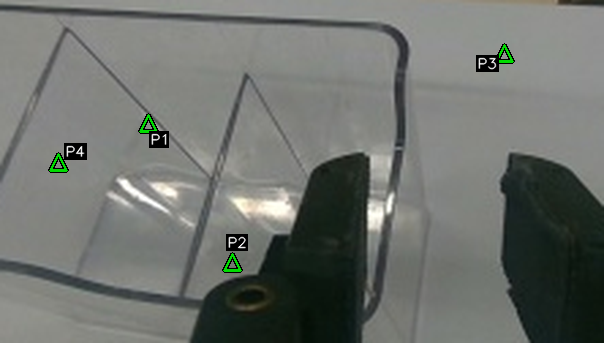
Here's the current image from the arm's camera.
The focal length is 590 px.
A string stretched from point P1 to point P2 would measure 0.07m.
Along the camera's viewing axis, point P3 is 0.23m out.
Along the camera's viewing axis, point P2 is 0.22m out.
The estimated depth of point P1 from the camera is 0.25m.
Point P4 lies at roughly 0.26m from the camera.
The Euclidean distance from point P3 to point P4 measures 0.19m.
